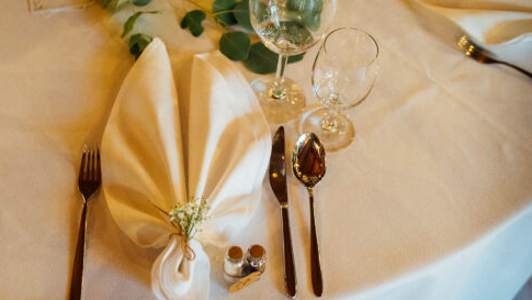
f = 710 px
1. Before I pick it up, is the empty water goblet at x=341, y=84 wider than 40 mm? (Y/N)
Y
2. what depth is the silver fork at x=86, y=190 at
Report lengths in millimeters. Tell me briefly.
Somewhere near 763 mm.
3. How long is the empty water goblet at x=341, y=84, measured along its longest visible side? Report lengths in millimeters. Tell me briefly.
Roughly 141 mm at its longest.
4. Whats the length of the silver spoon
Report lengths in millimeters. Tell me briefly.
177 mm or so.
